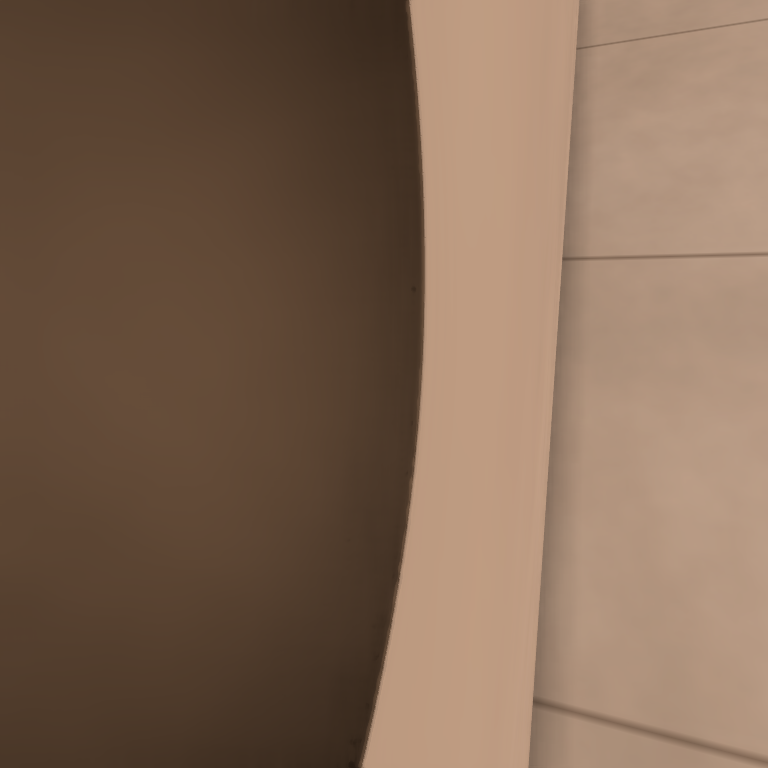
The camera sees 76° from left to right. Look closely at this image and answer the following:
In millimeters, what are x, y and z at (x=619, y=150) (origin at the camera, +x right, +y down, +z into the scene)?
(412, -408, 863)

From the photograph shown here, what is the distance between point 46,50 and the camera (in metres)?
0.08

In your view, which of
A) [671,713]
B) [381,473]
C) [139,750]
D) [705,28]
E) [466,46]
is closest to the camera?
[466,46]

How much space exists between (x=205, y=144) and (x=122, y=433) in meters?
0.07

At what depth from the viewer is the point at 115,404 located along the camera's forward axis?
0.10 m

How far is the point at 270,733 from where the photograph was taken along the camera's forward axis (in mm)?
168

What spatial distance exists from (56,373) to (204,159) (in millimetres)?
64

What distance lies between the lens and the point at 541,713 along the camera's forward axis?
492 millimetres

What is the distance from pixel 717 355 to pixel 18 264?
28.90 inches

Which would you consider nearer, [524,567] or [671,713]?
[524,567]

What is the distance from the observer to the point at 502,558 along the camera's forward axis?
6.1cm

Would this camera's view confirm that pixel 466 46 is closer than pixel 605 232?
Yes

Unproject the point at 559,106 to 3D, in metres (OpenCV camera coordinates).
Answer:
(0.061, -0.097, 0.173)

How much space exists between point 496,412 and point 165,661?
0.381ft

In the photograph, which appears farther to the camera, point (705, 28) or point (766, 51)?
point (705, 28)

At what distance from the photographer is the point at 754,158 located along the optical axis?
777 mm

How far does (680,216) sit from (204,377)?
0.84m

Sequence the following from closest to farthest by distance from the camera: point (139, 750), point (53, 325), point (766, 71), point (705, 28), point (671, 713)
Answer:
point (53, 325)
point (139, 750)
point (671, 713)
point (766, 71)
point (705, 28)

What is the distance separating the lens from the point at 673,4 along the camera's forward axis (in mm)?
1041

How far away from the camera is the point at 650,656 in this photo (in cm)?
49.3

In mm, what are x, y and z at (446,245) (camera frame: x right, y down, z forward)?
(3, -6, 23)

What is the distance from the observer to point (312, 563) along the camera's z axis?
0.19 m

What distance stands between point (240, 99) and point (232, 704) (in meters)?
0.17
